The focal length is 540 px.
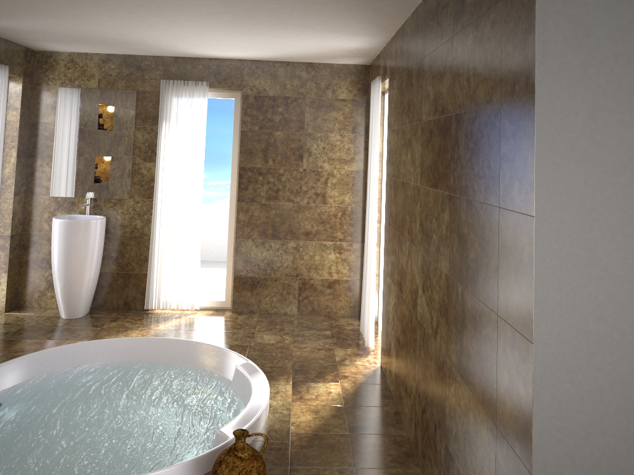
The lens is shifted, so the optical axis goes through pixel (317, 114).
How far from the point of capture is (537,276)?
1530mm

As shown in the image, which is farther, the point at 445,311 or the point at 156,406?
the point at 156,406

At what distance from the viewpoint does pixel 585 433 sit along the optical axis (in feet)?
4.93

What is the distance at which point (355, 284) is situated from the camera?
5269 mm

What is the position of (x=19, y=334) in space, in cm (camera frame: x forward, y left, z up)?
(440, 245, -182)

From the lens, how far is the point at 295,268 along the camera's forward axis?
207 inches

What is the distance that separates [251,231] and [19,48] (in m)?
2.79

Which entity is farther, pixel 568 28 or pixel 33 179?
pixel 33 179

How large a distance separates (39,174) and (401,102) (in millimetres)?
3718

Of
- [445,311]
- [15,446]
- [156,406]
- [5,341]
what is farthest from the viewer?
[5,341]

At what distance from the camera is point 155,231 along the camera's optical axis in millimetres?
5189

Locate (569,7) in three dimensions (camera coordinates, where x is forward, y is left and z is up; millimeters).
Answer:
(1589, -749, 318)

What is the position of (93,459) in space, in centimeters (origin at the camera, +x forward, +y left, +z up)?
(256, 107, -165)

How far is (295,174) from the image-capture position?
533cm

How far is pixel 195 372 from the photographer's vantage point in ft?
11.8

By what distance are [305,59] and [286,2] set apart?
1.99 meters

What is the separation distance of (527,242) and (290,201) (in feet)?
12.7

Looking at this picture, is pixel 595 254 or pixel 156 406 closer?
pixel 595 254

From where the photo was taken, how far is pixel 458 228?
2.25 meters

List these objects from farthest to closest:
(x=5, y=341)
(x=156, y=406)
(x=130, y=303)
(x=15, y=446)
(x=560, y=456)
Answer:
(x=130, y=303) → (x=5, y=341) → (x=156, y=406) → (x=15, y=446) → (x=560, y=456)

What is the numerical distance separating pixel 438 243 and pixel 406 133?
1001 mm

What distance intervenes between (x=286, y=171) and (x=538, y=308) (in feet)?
12.8

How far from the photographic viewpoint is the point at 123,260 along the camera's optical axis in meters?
5.21
